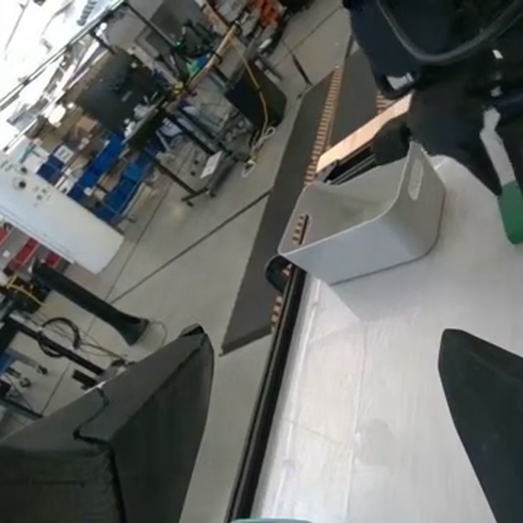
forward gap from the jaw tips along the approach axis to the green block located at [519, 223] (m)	0.32
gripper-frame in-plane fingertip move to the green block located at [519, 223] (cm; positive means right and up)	[20, -5]
